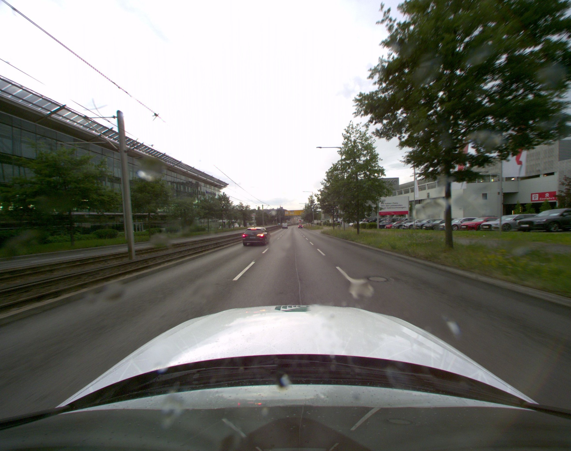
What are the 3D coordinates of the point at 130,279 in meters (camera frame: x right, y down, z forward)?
(-4.51, 1.54, 6.08)

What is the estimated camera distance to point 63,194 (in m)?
19.8

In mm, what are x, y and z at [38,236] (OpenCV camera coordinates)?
(-28099, 1342, 23875)

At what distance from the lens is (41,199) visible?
18.1m

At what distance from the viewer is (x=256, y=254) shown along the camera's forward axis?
38.0 ft

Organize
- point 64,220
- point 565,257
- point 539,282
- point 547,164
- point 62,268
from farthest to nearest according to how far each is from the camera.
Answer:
point 547,164, point 64,220, point 62,268, point 565,257, point 539,282

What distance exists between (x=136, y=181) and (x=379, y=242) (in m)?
35.2

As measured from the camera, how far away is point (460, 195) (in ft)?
188

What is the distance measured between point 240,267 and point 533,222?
21191 mm

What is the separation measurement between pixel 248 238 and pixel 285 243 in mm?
4405

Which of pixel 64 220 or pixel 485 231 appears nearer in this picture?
pixel 485 231

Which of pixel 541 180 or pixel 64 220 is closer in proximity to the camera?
pixel 64 220

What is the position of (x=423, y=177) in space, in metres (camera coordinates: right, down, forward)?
(5.55, -1.92, 8.86)

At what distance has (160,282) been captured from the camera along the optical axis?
19.0 ft

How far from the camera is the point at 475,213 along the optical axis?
184ft

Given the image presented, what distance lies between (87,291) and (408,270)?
8.68 metres

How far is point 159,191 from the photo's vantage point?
32.9 meters

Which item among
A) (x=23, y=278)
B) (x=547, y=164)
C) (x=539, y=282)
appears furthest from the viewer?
(x=547, y=164)

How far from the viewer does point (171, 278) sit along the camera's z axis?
6.27 m

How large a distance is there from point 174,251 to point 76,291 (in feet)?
29.4

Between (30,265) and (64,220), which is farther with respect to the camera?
(64,220)

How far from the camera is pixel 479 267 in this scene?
240 inches

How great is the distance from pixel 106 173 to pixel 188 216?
20.0 metres
